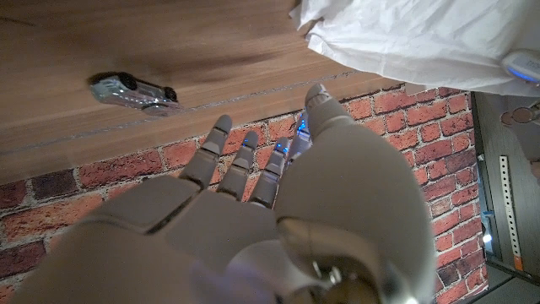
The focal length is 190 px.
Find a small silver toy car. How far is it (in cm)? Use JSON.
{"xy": [116, 89], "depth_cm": 13.7}
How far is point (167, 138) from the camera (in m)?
0.443
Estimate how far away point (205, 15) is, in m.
0.108
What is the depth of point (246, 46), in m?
0.152
